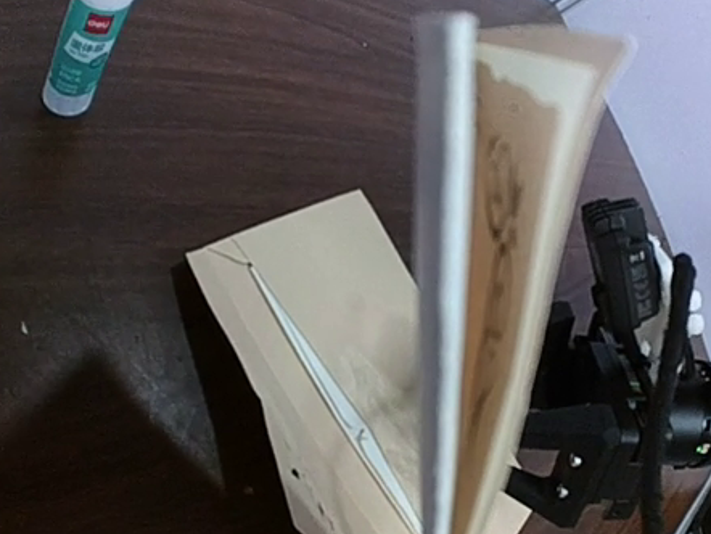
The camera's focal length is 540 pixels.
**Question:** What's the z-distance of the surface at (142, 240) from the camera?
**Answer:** 21.9 cm.

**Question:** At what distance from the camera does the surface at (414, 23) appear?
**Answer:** 43.2 cm.

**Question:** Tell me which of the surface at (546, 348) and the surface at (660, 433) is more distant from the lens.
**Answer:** The surface at (546, 348).

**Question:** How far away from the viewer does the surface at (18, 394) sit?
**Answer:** 16.6 cm.

